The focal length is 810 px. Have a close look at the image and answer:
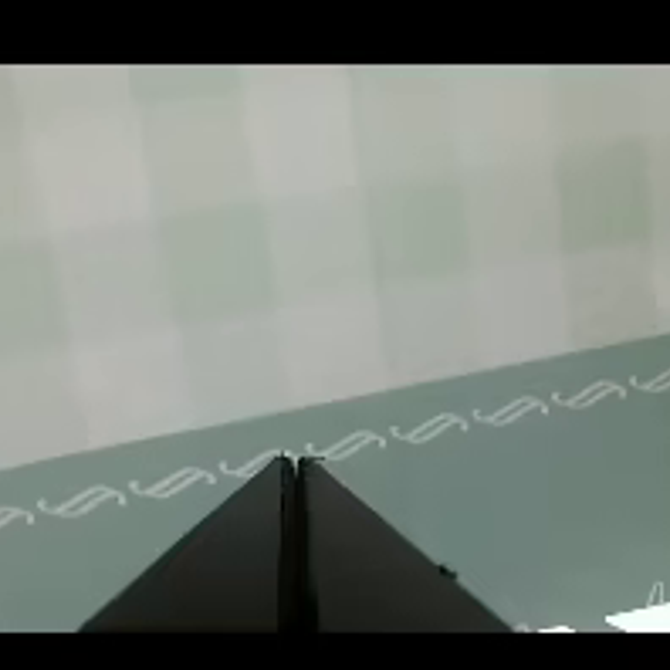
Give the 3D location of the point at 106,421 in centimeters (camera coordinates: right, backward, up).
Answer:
(-8.5, -30.0, -3.2)

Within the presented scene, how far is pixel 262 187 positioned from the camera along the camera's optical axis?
0.299 meters

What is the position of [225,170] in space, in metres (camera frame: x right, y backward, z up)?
(-0.040, -0.295, 0.059)

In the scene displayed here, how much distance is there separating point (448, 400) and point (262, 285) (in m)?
0.088

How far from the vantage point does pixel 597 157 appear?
1.059ft

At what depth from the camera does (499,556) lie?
341mm

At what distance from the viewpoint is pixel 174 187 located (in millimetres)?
292

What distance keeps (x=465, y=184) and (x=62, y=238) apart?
151 millimetres

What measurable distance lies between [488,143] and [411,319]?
0.073 meters

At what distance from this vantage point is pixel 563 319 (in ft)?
1.087

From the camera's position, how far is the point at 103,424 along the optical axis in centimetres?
30.0

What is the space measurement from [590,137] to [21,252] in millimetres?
218

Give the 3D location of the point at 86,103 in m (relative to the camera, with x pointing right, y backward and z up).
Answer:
(-0.086, -0.282, 0.081)

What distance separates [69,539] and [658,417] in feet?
0.804

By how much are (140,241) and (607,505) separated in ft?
0.727

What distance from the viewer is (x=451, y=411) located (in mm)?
328

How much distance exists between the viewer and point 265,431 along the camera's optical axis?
313 millimetres

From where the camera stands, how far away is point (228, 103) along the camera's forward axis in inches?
11.46
